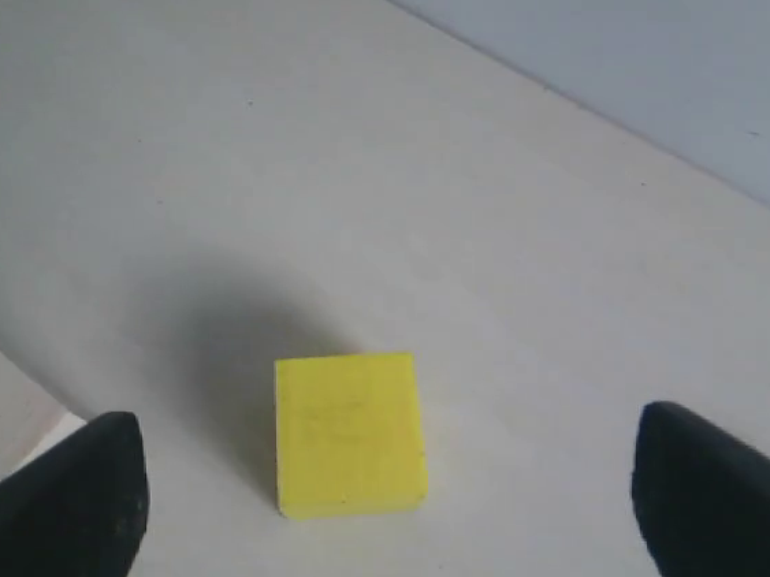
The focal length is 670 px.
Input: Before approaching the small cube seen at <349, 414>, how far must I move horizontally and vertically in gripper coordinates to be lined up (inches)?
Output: 0.5 inches to the left, 3.2 inches down
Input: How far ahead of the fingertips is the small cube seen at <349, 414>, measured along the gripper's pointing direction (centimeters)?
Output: Roughly 14.2 centimeters
